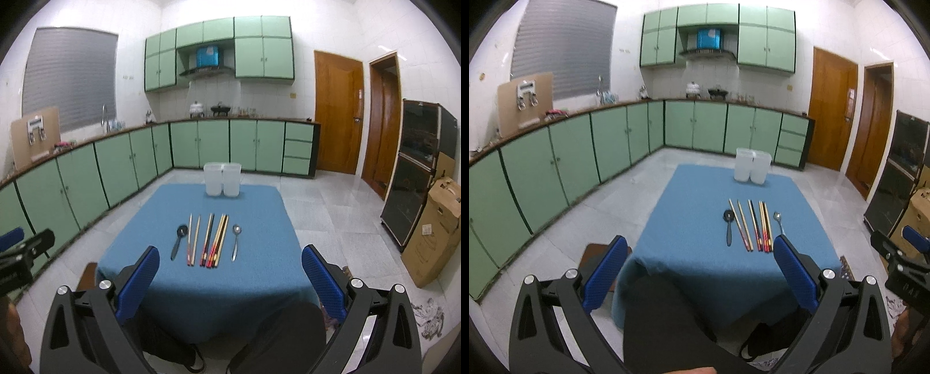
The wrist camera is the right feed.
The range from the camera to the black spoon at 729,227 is 49.2 cm.
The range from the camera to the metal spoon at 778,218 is 53.5 cm.
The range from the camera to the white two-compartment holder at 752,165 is 71.0 cm.
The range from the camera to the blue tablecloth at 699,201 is 60.8 cm.
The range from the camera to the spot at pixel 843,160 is 232.9 cm.
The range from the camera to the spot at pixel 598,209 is 128.0 cm.
